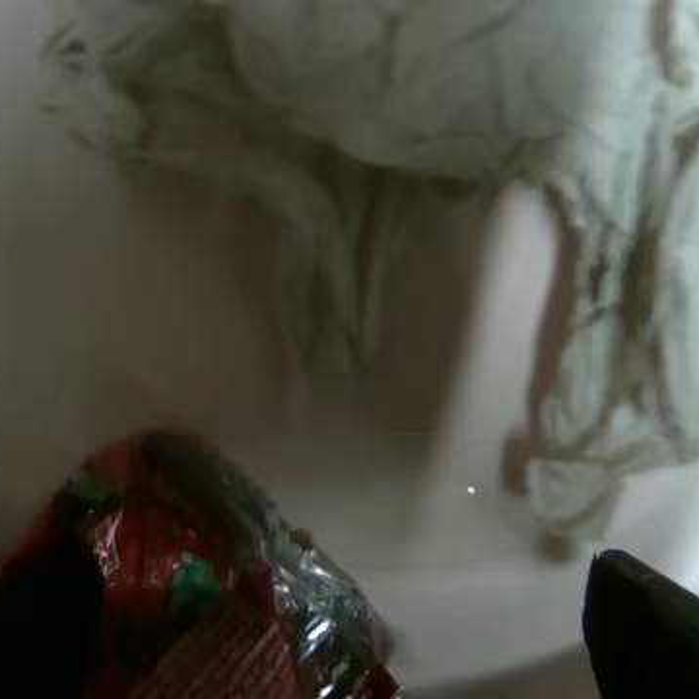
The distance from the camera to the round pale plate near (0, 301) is 0.08 m.
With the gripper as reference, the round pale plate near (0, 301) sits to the left.
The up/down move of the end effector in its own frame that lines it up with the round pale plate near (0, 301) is 0.04 m up.
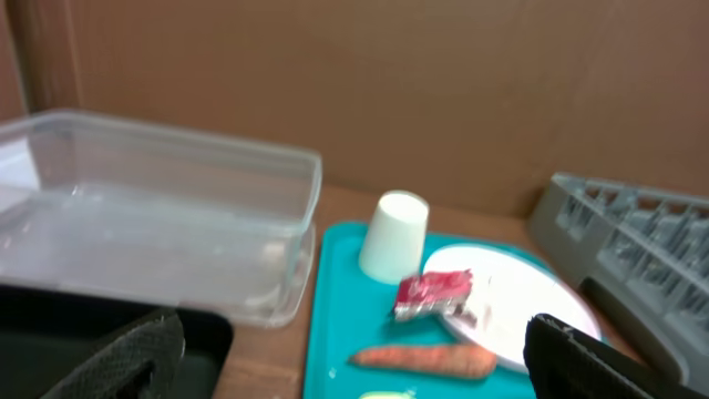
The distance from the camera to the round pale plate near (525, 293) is 0.42 m.
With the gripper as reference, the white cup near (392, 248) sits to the right.
